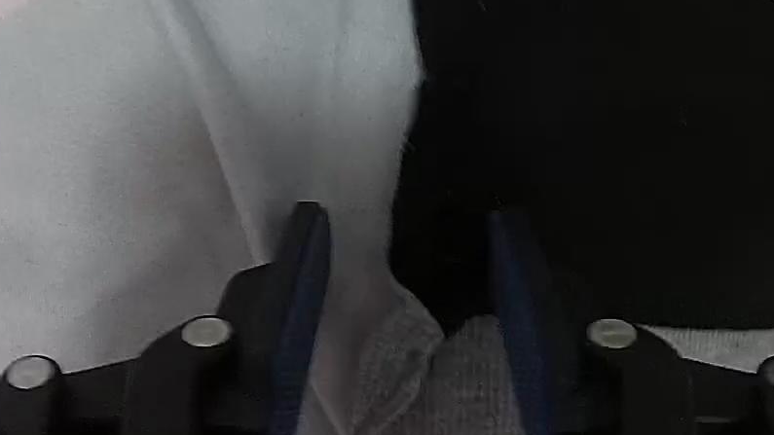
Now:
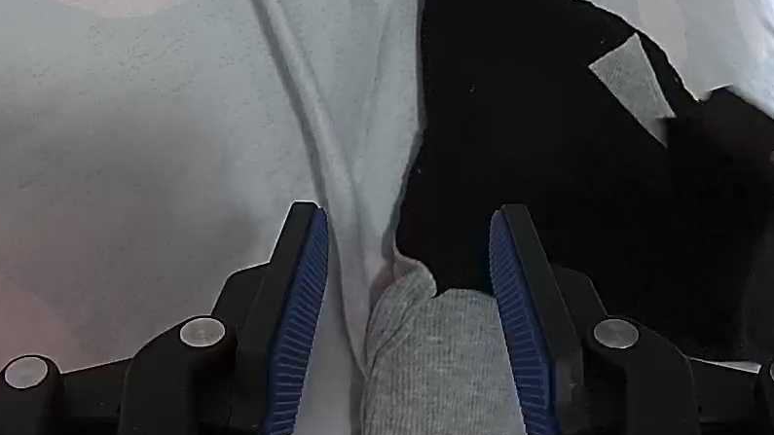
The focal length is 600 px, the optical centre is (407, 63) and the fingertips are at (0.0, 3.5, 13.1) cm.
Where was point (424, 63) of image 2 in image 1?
out of view
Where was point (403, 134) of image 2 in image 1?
[395, 93]
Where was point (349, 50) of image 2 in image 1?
out of view
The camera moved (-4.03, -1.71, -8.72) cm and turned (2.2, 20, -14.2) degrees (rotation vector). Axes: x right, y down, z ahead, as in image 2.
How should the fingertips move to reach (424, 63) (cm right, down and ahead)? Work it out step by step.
Same point in image 1: out of view, so can't triangulate
Depth ~ 20.1 cm
Right of the camera = (x - centre x) * depth / focal length = (424 - 407) * 20.1 / 600 = 0.6 cm
Down from the camera = (y - centre y) * depth / focal length = (63 - 63) * 20.1 / 600 = 0.0 cm
Offset = (right, down, depth) - fingertips = (0.6, 0.0, 20.1) - (0.0, 3.5, 13.1) = (0.6, -3.5, 7.0) cm
Would closing now pinch that exact spot? no
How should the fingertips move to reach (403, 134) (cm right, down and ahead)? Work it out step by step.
Same point in image 1: (395, 93)
Lens distortion: small
Corrected for the turn = (395, 93) rotated by (-2.2, -20, 14.2) degrees = (166, 88)
Disparity in x = 166 - 403 = -237 px
Pixels from centre = 166 - 407 = -241 px
Depth = (focal length * move right - pixels from centre * move ahead) / disparity = (600 * (-4.03) - (-241) * (-8.72)) / (-237) = (-2418 - 2101.52) / (-237) = -4519.52 / (-237) = 19.1 cm
Right of the camera = (x - centre x) * depth / focal length = (403 - 407) * 19.1 / 600 = -0.1 cm
Down from the camera = (y - centre y) * depth / focal length = (134 - 63) * 19.1 / 600 = 2.3 cm
Offset = (right, down, depth) - fingertips = (-0.1, 2.3, 19.1) - (0.0, 3.5, 13.1) = (-0.1, -1.2, 6.0) cm
Would closing now pinch that exact spot? no
